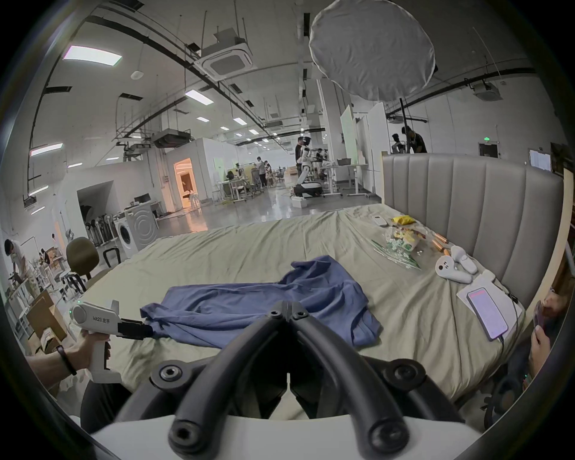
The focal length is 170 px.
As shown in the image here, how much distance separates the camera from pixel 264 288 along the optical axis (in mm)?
487

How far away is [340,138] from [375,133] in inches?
116.51

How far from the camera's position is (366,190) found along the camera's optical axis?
3894 mm

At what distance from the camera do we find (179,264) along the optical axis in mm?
723

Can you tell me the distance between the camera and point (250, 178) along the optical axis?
6.379 metres

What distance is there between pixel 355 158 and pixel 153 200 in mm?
8010

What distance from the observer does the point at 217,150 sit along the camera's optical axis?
682.7 centimetres

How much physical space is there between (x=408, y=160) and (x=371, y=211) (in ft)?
1.317

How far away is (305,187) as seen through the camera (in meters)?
4.013

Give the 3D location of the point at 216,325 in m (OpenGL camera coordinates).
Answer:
(-0.181, -0.245, -0.367)

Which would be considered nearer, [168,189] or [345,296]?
[345,296]

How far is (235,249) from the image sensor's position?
804 millimetres

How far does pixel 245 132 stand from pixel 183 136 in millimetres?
2770

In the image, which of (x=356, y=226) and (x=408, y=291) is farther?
(x=356, y=226)

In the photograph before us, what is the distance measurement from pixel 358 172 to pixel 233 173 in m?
4.765

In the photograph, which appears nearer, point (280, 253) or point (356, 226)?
point (280, 253)

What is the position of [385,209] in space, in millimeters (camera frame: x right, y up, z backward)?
(624, 129, -962)

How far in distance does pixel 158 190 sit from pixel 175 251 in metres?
7.338

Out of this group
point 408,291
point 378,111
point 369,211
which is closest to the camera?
point 408,291

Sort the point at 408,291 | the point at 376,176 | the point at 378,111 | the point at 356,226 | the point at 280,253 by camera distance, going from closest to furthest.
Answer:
the point at 408,291
the point at 280,253
the point at 356,226
the point at 378,111
the point at 376,176

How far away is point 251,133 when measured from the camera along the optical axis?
6.821 m

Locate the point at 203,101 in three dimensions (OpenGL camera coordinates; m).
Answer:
(-2.435, 3.727, -3.607)

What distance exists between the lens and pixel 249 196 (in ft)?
19.963
